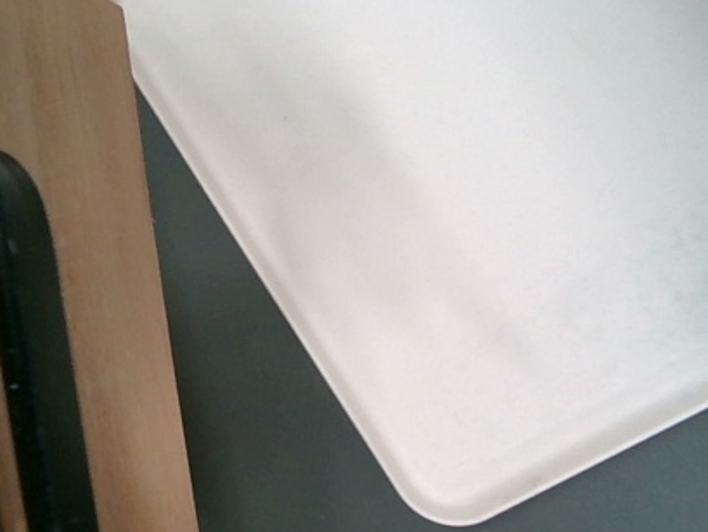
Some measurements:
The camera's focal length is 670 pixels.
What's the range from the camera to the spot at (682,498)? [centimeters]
34.6 centimeters

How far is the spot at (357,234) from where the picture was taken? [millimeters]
379 millimeters

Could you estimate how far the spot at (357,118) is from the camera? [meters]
0.375 meters

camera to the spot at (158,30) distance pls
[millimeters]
402 millimeters

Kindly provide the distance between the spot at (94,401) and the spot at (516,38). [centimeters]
27.9 centimeters

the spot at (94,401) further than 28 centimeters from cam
no

